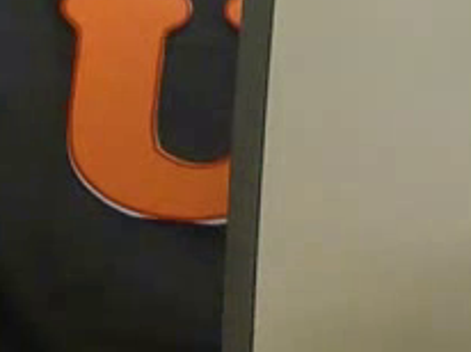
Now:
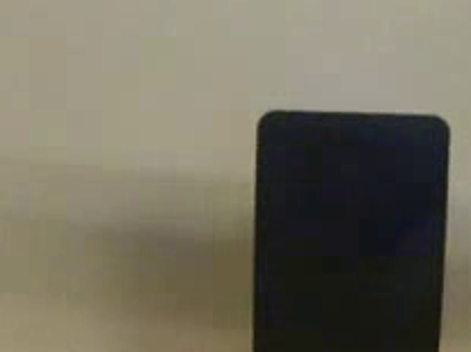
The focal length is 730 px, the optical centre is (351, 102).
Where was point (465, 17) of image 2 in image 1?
out of view
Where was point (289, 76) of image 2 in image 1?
out of view
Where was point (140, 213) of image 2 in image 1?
out of view
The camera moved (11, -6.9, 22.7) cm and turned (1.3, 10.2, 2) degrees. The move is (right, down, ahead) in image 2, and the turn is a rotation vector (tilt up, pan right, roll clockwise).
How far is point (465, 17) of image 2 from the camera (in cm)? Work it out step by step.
Match in image 1: out of view, so can't triangulate
Depth by eye: about 15.1 cm
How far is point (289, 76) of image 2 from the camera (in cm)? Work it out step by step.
Match in image 1: out of view, so can't triangulate
Depth by eye: about 14.6 cm
